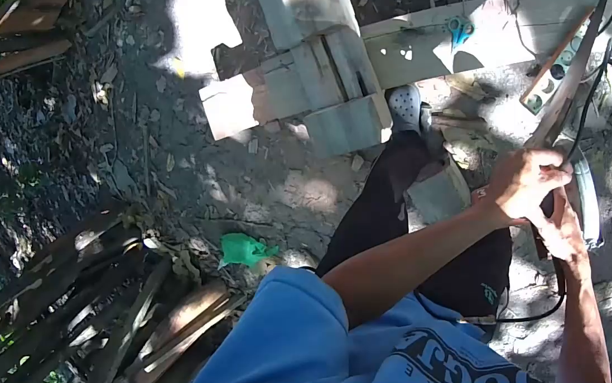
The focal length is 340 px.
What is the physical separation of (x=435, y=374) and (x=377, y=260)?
141 mm

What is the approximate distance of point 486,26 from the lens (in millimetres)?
653

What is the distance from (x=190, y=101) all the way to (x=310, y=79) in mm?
858

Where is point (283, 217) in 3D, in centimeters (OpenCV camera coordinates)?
(-10.0, 11.4, 152.2)

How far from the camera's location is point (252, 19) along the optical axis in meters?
1.184

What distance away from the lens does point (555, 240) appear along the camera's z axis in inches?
14.54

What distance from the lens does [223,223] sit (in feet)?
5.554

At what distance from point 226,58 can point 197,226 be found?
0.902m

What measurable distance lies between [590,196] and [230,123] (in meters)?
0.968

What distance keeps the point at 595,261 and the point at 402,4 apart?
1.283m

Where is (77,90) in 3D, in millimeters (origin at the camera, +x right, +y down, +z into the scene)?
(-1451, -609, 1709)

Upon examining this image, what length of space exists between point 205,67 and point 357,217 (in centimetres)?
104.9

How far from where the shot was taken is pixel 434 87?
41.58 inches

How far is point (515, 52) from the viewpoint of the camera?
34.54 inches

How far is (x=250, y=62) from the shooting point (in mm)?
1273

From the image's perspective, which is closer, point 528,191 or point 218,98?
point 528,191

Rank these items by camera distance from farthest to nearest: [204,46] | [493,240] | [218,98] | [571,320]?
[204,46] > [218,98] > [493,240] > [571,320]

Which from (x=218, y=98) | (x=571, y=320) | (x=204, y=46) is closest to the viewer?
(x=571, y=320)

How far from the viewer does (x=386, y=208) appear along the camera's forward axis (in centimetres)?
68.3

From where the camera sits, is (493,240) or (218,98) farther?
(218,98)

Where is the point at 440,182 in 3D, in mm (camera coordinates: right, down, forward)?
(437, -30, 1057)

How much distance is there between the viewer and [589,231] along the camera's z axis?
1.342 ft
